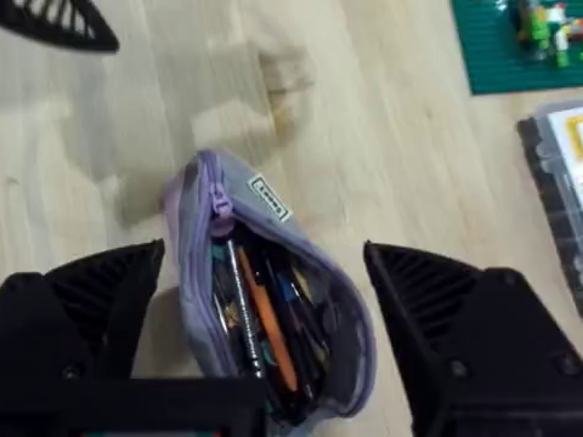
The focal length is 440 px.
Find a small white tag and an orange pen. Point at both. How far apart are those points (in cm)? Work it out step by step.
Small white tag: at (259, 186), depth ≈ 32.7 cm
Orange pen: at (264, 307), depth ≈ 32.8 cm
Difference in the image plane ≈ 9.0 cm
Depth difference = 32.8 - 32.7 = 0.1 cm
Total distance = √(difference in the image plane² + depth difference²) = √(9.0² + 0.1²) = 9.0 cm
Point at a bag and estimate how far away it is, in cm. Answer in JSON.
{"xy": [219, 194], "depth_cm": 28.3}
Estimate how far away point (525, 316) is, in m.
0.121
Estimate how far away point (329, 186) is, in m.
0.390
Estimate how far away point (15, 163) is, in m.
0.362
